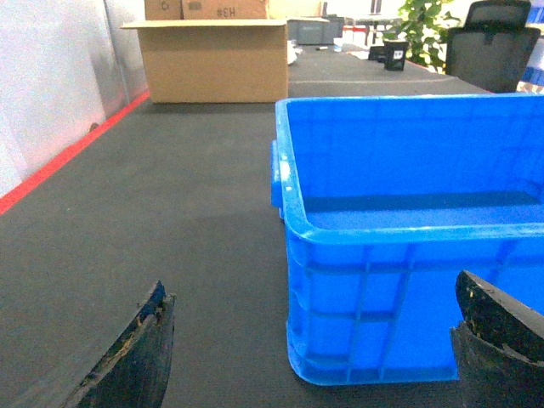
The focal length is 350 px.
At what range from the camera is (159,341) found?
88 millimetres

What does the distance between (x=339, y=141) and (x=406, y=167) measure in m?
0.12

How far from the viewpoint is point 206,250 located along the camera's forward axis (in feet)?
1.55

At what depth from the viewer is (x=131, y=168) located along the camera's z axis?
2.340 ft

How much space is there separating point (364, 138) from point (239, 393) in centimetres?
37.3

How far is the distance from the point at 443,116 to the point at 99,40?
969 mm

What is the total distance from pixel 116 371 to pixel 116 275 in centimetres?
39.7

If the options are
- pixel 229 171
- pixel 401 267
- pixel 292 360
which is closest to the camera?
pixel 401 267

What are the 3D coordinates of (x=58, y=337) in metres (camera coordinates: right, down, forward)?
(-0.228, 0.127, 0.352)

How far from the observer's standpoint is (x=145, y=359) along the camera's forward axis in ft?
0.26

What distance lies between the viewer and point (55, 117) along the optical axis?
0.80 meters

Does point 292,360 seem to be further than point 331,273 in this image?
Yes

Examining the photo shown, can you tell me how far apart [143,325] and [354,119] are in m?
0.46

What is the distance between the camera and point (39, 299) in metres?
0.40

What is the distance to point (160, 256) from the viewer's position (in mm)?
461

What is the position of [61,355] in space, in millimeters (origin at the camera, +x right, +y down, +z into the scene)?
(-201, 131, 315)

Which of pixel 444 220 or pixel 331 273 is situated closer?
pixel 331 273

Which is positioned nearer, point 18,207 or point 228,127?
point 18,207

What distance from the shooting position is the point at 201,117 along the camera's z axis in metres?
1.01

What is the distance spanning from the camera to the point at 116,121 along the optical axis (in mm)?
1003

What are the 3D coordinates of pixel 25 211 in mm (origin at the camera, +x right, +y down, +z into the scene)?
(-422, -4, 568)

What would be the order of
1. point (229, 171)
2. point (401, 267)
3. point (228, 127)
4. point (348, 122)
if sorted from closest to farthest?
1. point (401, 267)
2. point (348, 122)
3. point (229, 171)
4. point (228, 127)

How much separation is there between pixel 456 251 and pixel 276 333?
202mm
